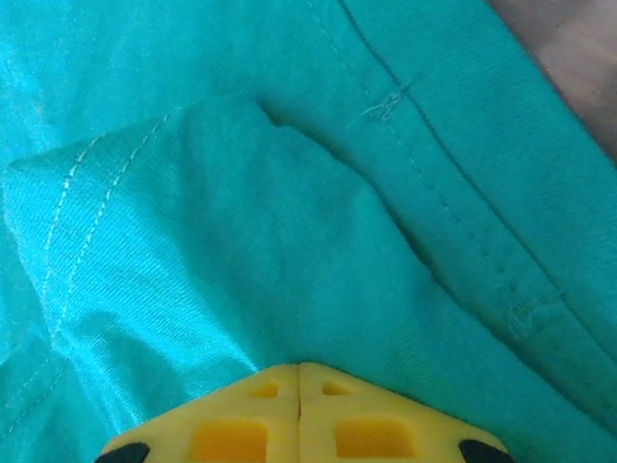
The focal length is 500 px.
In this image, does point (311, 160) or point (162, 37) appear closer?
point (311, 160)

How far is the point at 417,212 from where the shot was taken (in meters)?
0.079

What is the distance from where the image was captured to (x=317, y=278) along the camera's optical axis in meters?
0.085

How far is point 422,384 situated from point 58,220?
0.076 m

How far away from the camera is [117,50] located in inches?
4.74

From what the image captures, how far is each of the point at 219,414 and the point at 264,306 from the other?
0.021 m

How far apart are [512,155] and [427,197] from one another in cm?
1.4

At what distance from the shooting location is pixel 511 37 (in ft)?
0.223

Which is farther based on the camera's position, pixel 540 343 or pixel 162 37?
pixel 162 37

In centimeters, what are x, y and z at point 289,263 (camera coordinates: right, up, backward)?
(-0.3, -0.5, -8.7)

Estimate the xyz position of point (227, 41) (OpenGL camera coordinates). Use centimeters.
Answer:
(-1.6, 3.9, -9.8)

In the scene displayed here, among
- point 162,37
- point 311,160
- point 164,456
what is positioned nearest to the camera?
point 164,456

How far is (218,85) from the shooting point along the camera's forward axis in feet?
0.331

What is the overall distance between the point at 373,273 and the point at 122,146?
5.3 centimetres

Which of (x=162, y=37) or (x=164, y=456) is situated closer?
(x=164, y=456)

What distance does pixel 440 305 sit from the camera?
77 mm

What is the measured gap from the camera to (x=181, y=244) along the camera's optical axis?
0.090 m

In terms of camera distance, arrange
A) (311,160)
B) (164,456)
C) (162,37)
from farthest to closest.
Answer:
(162,37), (311,160), (164,456)

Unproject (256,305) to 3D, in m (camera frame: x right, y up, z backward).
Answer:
(-0.009, -0.013, -0.089)

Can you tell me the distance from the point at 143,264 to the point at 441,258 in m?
0.054

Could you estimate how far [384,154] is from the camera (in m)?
0.081

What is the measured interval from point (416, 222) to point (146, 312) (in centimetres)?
5.6

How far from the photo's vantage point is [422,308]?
7.7cm
